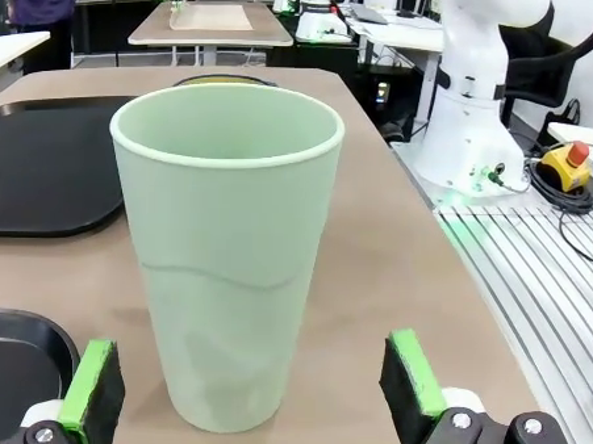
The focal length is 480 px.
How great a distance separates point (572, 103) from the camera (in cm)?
279.9

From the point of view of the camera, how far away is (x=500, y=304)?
562mm

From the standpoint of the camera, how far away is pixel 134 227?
16.9cm

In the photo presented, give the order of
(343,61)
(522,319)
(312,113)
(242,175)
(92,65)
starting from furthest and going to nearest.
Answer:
(92,65), (343,61), (522,319), (312,113), (242,175)

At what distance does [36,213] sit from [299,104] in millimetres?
302

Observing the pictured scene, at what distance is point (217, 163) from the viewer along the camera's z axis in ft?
0.455

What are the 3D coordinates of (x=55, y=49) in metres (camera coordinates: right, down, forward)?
(-1.143, -0.838, 1.978)

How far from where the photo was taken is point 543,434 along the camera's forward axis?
86 mm

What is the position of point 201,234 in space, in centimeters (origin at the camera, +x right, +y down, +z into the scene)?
(-3.1, 0.4, 15.4)

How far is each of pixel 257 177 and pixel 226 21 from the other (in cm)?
200.4

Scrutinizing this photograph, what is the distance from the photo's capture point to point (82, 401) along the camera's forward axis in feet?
0.324

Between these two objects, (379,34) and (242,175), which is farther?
(379,34)

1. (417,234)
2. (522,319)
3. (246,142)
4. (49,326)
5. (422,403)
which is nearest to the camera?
(422,403)

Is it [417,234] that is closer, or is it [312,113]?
[312,113]

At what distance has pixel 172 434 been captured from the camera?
0.227 m

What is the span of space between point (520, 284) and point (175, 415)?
1.693 ft

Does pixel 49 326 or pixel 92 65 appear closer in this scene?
pixel 49 326

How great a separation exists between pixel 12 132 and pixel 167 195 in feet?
1.700

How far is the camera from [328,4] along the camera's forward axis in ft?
5.620

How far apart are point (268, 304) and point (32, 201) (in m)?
0.325

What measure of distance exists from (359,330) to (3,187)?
369mm

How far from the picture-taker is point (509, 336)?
20.08 inches

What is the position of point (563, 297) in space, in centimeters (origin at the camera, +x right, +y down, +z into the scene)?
(36.9, 10.3, 58.0)
